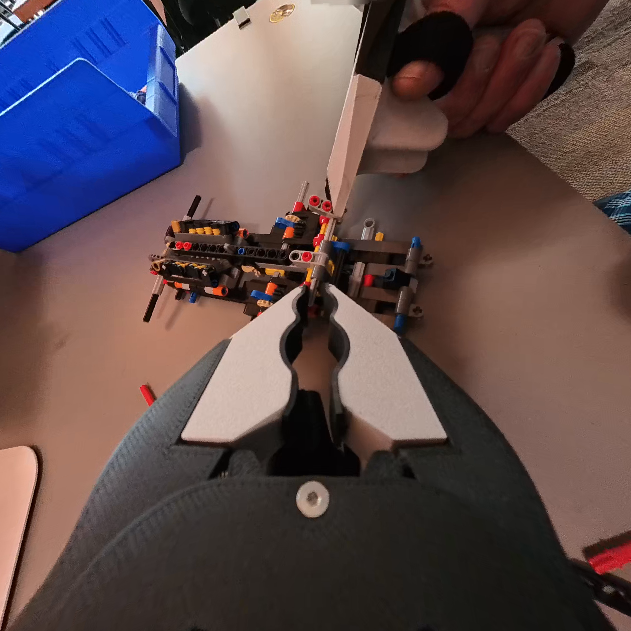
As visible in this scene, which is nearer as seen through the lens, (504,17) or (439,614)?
(439,614)

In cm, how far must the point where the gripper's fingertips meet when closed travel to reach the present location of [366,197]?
9.6

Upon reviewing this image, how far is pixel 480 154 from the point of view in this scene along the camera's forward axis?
0.593 ft

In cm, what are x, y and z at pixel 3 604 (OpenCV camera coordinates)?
(-20.5, 19.0, 17.4)

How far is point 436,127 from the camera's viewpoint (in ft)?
0.472

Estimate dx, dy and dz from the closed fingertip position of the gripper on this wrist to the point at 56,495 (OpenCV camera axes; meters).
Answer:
(-0.191, 0.149, 0.044)

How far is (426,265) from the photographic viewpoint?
0.158 metres

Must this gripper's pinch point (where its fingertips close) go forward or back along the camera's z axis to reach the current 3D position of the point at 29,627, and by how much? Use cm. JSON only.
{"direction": "back", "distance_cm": 11.3}

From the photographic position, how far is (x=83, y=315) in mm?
259

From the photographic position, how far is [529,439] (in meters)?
0.122

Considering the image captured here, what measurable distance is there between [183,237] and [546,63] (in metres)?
0.246

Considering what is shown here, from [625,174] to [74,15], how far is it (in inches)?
54.40

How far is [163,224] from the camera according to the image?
0.268 meters

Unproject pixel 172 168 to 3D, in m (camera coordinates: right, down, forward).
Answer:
(-0.159, -0.164, 0.295)

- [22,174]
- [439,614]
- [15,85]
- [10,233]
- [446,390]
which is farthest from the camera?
[15,85]

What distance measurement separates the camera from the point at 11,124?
0.221 m

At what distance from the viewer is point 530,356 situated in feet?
0.436

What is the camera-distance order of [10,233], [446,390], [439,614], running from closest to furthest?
[439,614] → [446,390] → [10,233]

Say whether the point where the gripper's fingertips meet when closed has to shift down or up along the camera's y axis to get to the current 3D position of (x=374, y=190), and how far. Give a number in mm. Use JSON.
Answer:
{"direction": "up", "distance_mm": 78}

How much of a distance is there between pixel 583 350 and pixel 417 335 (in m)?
0.074

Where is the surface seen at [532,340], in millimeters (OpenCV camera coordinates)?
(111, 13, 135)

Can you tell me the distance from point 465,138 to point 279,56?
0.258 m

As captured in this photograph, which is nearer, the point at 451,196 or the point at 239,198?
the point at 451,196

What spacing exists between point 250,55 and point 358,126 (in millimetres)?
320

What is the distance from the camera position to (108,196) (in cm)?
30.5

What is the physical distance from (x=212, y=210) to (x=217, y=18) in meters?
1.922

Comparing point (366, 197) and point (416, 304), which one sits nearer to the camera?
point (416, 304)
